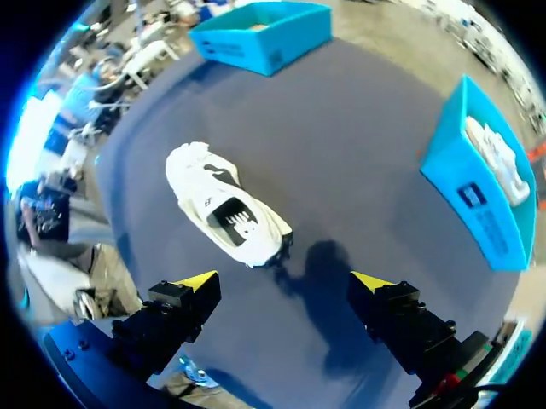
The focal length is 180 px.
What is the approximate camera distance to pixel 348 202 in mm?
287

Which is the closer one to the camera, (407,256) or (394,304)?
(394,304)

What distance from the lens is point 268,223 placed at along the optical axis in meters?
0.223

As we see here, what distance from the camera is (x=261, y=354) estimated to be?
0.838ft

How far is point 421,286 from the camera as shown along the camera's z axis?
0.779 ft

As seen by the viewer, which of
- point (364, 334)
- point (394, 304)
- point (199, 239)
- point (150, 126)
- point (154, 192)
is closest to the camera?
point (394, 304)

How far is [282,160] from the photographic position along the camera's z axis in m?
0.316

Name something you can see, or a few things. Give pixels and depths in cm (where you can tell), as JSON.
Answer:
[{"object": "box", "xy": [478, 217]}, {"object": "shoe", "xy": [226, 214], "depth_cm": 27.0}]

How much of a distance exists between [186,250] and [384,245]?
1.203 ft

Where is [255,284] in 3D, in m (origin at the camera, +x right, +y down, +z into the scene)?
(-0.050, 0.127, 0.284)

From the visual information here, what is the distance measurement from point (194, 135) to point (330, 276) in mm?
415

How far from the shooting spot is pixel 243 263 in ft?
0.962

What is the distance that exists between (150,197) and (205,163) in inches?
8.78

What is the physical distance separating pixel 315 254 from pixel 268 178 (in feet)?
0.503

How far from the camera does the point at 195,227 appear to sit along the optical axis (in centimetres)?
31.8

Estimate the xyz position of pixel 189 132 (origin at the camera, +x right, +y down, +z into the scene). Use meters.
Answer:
(-0.232, -0.189, 0.366)

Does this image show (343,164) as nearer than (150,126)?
Yes

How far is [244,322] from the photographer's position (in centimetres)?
27.3
